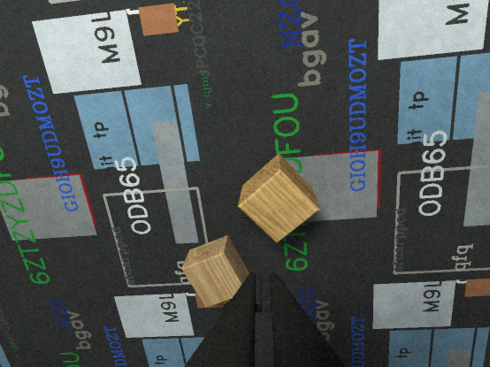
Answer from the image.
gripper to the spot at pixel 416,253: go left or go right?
Looks like right.
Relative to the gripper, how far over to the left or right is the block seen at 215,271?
For the block seen at 215,271: 31 millimeters to the left.
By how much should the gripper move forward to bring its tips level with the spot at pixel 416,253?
Approximately 92 millimeters.
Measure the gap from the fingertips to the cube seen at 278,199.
It measures 62 millimeters.
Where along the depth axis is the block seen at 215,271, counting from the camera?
194 millimeters from the camera.
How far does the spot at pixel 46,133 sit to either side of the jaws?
144 millimeters to the left.
